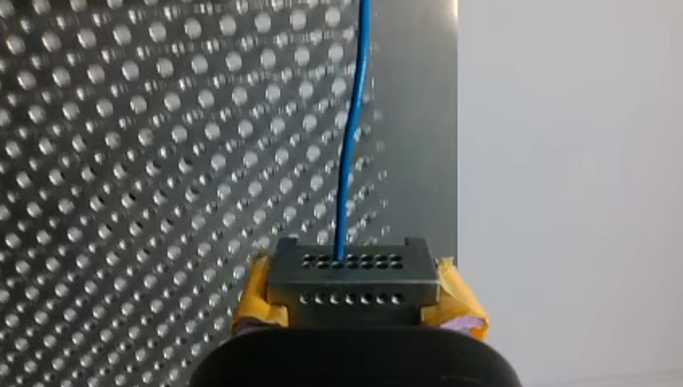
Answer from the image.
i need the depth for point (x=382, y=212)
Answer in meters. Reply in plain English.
The camera sees point (x=382, y=212) at a depth of 0.324 m.
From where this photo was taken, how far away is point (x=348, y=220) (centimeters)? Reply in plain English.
Along the camera's viewing axis, point (x=348, y=220) is 32.5 cm out.
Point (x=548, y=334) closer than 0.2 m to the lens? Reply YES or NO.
NO
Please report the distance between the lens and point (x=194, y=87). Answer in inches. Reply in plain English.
Point (x=194, y=87) is at a depth of 11.4 in.
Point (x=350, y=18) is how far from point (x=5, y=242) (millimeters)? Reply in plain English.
Between point (x=5, y=242) and point (x=350, y=18), the distance is 263 mm.
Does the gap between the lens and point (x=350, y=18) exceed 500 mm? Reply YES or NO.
NO
